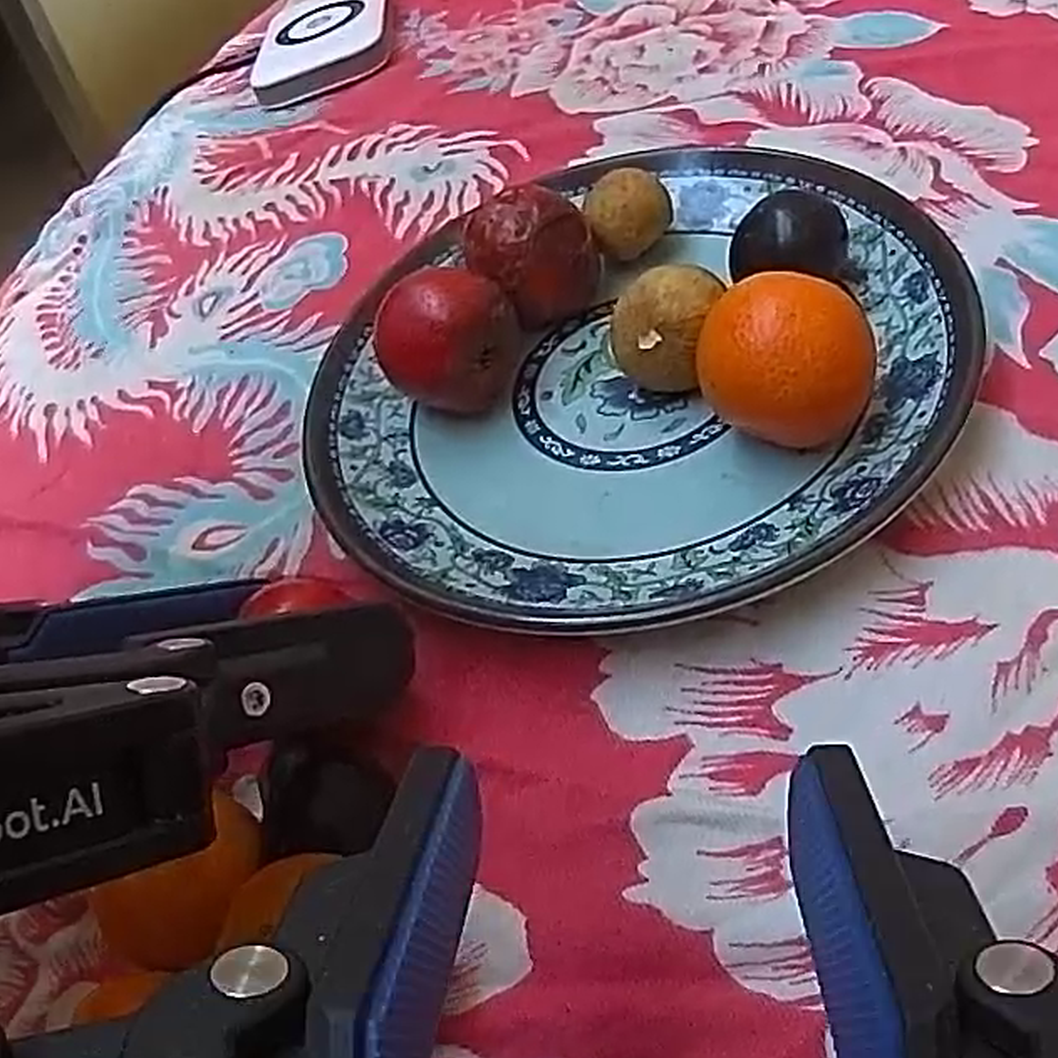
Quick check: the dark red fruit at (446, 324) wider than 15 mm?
yes

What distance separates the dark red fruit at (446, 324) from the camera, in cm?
The dark red fruit at (446, 324) sits about 21.2 cm away.

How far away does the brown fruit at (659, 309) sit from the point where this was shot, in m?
I'd estimate 0.204 m.

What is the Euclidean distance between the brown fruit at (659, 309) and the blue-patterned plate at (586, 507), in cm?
About 4.2 cm.

